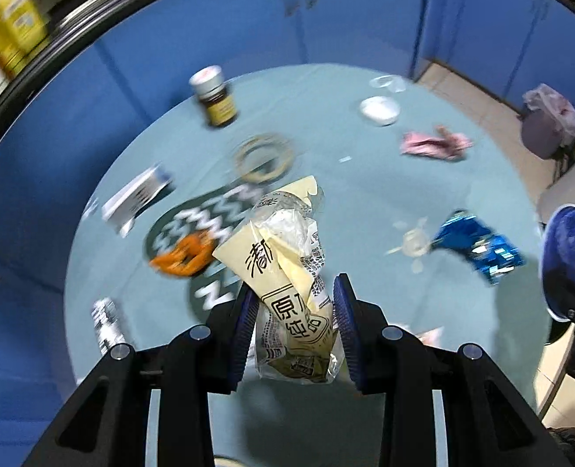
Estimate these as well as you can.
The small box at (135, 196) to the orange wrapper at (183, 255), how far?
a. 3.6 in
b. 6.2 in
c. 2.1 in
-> a
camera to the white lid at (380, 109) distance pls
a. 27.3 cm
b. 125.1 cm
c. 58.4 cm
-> a
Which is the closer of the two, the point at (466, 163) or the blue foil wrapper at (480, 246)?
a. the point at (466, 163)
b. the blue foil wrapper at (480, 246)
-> b
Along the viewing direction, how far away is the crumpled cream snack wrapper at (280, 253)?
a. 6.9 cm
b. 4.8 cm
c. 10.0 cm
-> c
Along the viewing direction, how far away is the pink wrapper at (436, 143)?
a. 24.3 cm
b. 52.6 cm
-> a
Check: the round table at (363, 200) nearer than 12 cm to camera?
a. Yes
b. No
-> b
